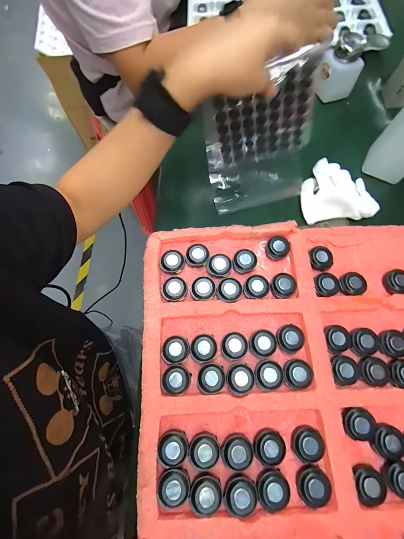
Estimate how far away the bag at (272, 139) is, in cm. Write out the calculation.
Opposite edges: (327, 41), (219, 215)
True size ≈ 27.5 cm
Apparent size = √((327 − 219)² + (215 − 41)²) = 205 px
Focal length ≈ 250 px
Depth = focal length × true size / apparent size = 250 × 27.5 / 205 = 33.5 cm
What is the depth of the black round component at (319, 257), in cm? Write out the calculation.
Opposite edges: (321, 246), (321, 271)
True size ≈ 3.1 cm
Apparent size = 271 − 246 = 25 px
Depth = focal length × true size / apparent size = 250 × 3.1 / 25 = 31.0 cm
